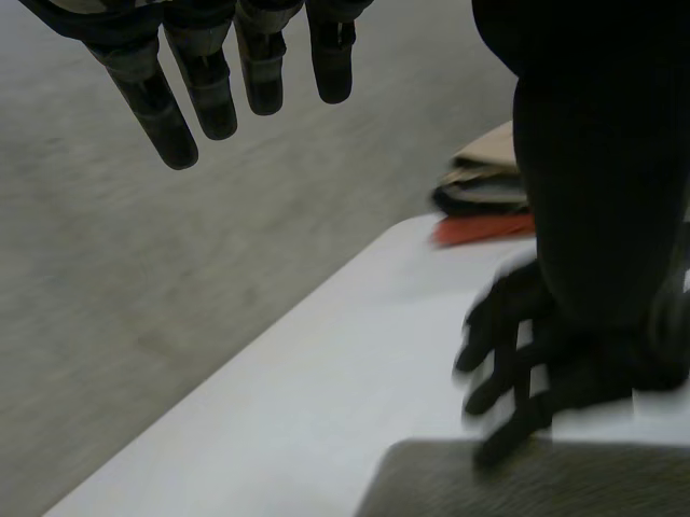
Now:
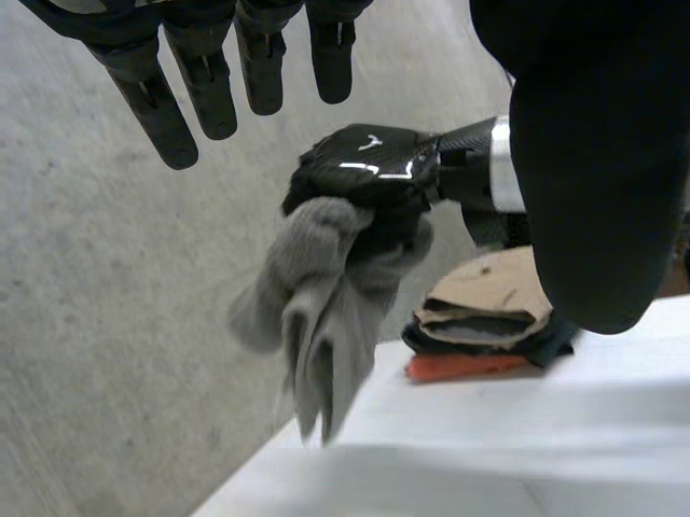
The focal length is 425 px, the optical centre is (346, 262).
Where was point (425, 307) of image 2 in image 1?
[453, 168]
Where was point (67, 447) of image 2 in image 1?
[121, 292]
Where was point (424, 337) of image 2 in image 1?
[451, 199]
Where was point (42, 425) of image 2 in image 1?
[98, 272]
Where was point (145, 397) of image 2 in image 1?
[185, 255]
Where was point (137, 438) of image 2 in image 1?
[181, 290]
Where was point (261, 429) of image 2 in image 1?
[294, 290]
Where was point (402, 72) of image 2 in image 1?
out of view
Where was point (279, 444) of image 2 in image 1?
[311, 303]
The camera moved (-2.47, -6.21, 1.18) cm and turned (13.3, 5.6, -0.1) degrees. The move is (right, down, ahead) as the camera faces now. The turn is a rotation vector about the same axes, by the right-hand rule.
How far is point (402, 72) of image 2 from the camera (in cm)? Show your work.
Match in image 1: out of view, so can't triangulate
Depth ~ 153.6 cm
